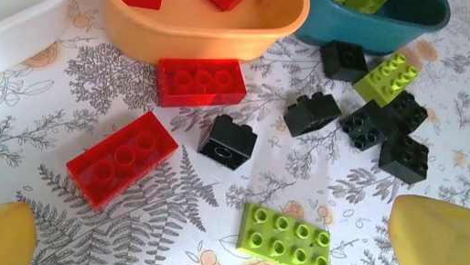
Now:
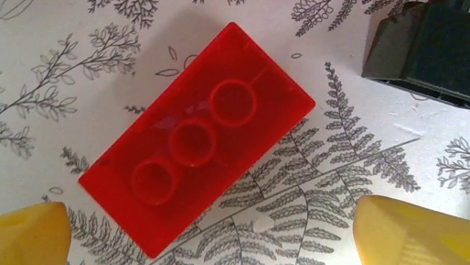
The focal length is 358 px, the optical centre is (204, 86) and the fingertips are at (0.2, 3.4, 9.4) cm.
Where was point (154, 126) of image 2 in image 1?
[108, 146]
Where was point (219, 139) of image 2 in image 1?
[136, 156]
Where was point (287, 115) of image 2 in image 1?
[167, 149]
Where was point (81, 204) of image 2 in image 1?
[42, 197]
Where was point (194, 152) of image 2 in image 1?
[125, 160]
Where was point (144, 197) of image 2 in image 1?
[97, 176]
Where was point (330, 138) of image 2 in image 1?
[181, 177]
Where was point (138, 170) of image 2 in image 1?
[97, 163]
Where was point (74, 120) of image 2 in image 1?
[52, 151]
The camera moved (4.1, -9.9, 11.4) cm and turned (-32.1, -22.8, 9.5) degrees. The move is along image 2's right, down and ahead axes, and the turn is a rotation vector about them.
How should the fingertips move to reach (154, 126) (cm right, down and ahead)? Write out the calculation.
In image 1: (108, 146)
Lens distortion: small
Corrected for the turn = (108, 146) rotated by (32.1, 22.8, -9.5) degrees = (249, -60)
Disparity in y = -60 - 126 = -186 px
Pixels from centre = -60 - 86 = -146 px
Depth = (focal length * move down - pixels from centre * move ahead) / disparity = (358 * (-9.9) - (-146) * 11.4) / (-186) = (-3544.2 - (-1664.4)) / (-186) = -1879.8 / (-186) = 10.1 cm
Right of the camera = (x - centre x) * depth / focal length = (154 - 204) * 10.1 / 358 = -1.4 cm
Down from the camera = (y - centre y) * depth / focal length = (126 - 86) * 10.1 / 358 = 1.1 cm
From the fingertips = (right, down, depth) - fingertips = (-1.4, 1.1, 10.1) - (0.2, 3.4, 9.4) = (-1.6, -2.3, 0.7) cm
Between the fingers? no
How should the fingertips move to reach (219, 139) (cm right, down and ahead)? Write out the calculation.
In image 1: (136, 156)
Lens distortion: small
Corrected for the turn = (136, 156) rotated by (32.1, 22.8, -9.5) degrees = (279, -56)
Disparity in y = -56 - 139 = -195 px
Pixels from centre = -56 - 86 = -142 px
Depth = (focal length * move down - pixels from centre * move ahead) / disparity = (358 * (-9.9) - (-142) * 11.4) / (-195) = (-3544.2 - (-1618.8)) / (-195) = -1925.4 / (-195) = 9.9 cm
Right of the camera = (x - centre x) * depth / focal length = (219 - 204) * 9.9 / 358 = 0.4 cm
Down from the camera = (y - centre y) * depth / focal length = (139 - 86) * 9.9 / 358 = 1.5 cm
From the fingertips = (right, down, depth) - fingertips = (0.4, 1.5, 9.9) - (0.2, 3.4, 9.4) = (0.2, -1.9, 0.5) cm
Between the fingers? maybe
